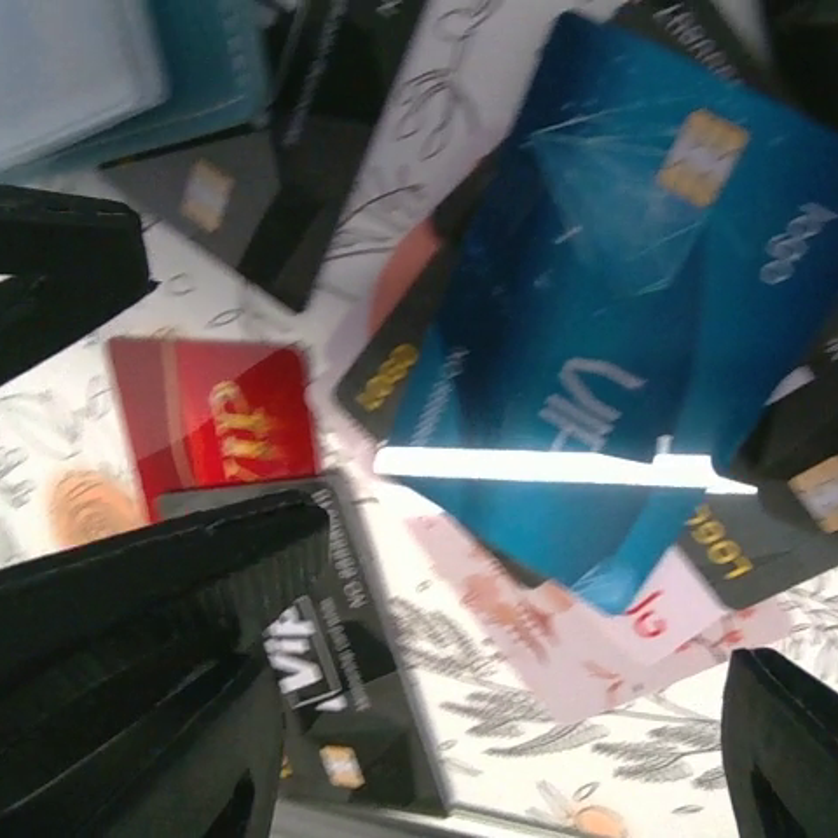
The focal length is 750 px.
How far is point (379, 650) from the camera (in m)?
0.164
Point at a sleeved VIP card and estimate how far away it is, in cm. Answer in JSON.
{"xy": [685, 213], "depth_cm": 10.8}
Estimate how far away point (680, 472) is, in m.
0.122
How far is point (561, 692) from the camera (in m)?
0.151
